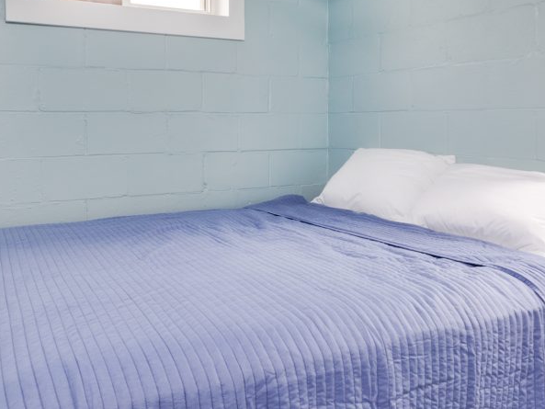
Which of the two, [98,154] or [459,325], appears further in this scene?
[98,154]

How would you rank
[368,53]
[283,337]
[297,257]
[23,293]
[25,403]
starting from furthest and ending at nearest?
[368,53]
[297,257]
[23,293]
[283,337]
[25,403]

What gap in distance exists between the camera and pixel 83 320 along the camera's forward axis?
1.31 meters

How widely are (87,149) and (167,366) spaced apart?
1855mm

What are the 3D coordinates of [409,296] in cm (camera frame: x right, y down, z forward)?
(35, 23, 152)

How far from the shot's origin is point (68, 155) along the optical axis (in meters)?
2.68

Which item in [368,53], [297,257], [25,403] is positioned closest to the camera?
[25,403]

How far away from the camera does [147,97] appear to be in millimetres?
2856

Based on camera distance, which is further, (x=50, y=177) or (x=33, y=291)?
(x=50, y=177)

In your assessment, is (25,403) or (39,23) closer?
(25,403)

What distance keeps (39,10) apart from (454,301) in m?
2.18

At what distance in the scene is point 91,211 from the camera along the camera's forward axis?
2.78 metres

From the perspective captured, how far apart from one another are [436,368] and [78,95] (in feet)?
6.75

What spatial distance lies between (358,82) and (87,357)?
8.23 ft

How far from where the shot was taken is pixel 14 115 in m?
2.53

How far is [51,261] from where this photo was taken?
185 cm

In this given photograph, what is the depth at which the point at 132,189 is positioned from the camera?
9.41ft

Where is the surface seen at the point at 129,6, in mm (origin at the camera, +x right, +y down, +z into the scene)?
(-722, -995, 2736)

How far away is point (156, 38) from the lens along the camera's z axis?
9.34ft

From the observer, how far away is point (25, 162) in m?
2.58

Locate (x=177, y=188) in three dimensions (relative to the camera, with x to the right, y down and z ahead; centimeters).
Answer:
(-51, -9, 300)

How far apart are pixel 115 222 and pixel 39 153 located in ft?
1.70

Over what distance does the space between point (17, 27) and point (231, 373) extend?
2087 millimetres
